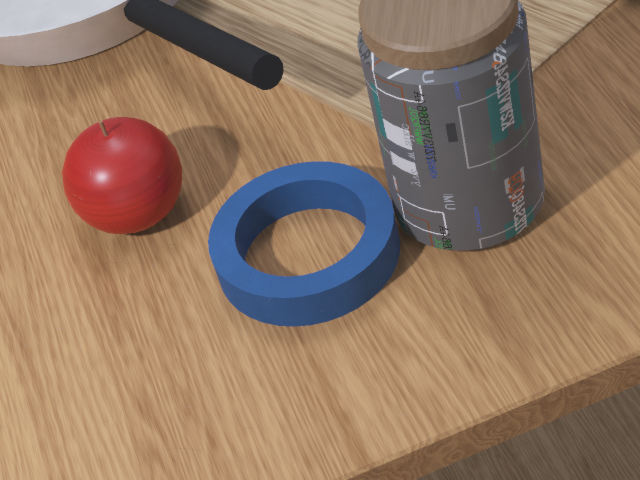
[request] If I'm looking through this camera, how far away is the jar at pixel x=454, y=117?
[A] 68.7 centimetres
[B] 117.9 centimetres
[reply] A
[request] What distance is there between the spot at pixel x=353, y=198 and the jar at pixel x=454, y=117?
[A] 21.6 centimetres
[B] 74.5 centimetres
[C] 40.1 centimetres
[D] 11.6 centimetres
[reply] D
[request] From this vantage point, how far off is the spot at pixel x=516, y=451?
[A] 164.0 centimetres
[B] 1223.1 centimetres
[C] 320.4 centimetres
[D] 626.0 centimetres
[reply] A
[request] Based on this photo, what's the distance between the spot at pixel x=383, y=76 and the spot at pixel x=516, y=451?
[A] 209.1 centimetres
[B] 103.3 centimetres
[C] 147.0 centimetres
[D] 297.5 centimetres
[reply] B
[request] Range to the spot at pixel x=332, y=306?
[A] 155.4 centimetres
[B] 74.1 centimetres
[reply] B
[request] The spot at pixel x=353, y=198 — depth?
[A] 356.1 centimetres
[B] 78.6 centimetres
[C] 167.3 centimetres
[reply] B
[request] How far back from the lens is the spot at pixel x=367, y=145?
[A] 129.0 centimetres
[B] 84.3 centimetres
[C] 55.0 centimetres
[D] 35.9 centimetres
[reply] B
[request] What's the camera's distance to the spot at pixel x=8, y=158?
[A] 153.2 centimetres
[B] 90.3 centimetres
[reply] B
